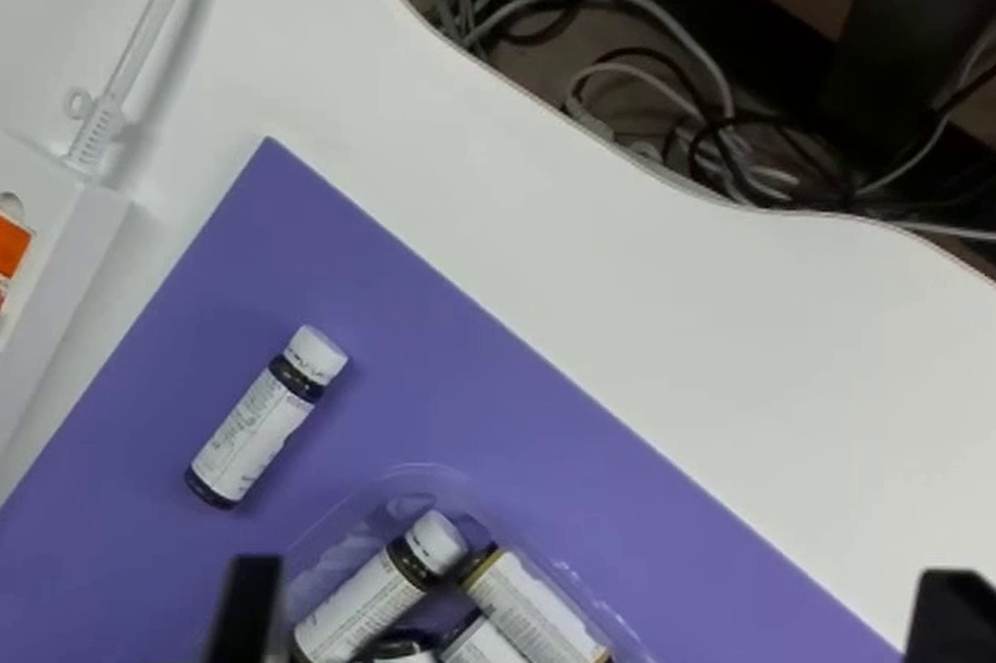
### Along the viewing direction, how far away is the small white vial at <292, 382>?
roughly 44 centimetres

